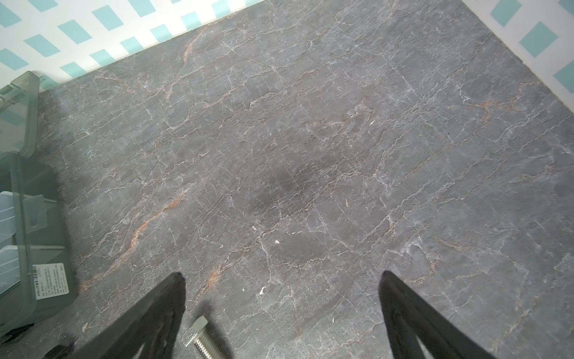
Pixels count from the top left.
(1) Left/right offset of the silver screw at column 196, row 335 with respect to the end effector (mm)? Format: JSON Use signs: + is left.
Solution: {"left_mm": 78}
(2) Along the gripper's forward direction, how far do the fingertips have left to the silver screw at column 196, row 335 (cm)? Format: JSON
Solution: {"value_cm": 4.2}
